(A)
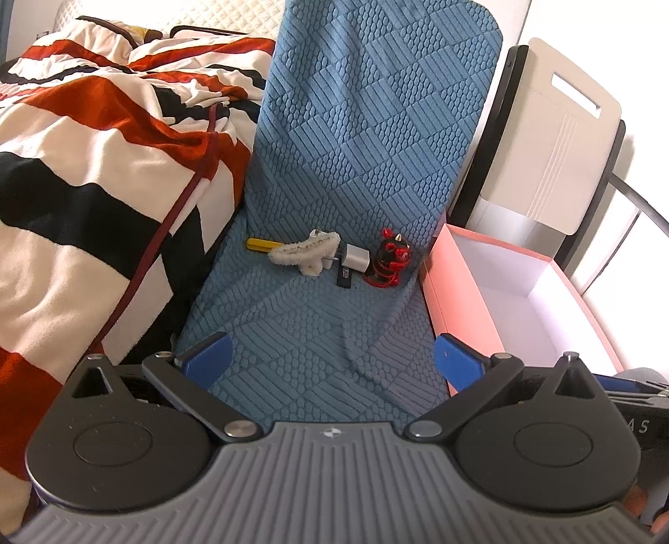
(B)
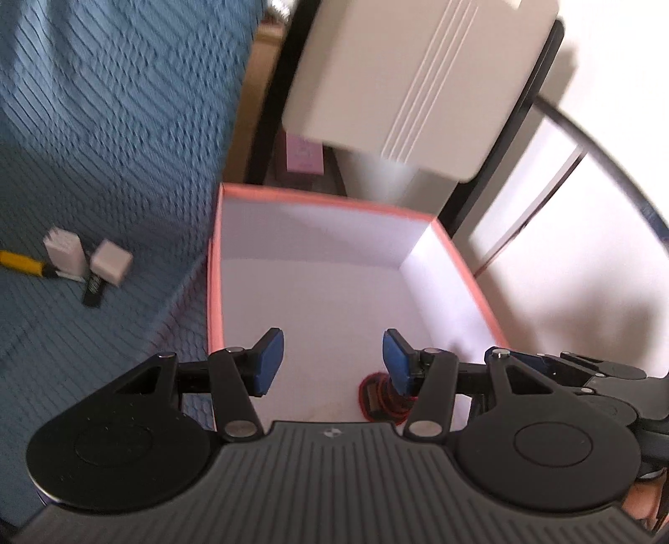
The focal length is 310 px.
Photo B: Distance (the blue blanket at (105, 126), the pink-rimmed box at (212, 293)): 22.3 centimeters
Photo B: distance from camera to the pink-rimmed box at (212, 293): 25.3 centimeters
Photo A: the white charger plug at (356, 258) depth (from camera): 54.7 centimeters
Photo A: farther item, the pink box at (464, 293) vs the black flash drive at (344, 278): the black flash drive
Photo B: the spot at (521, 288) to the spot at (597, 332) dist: 15.7 centimeters
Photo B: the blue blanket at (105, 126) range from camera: 24.1 centimeters
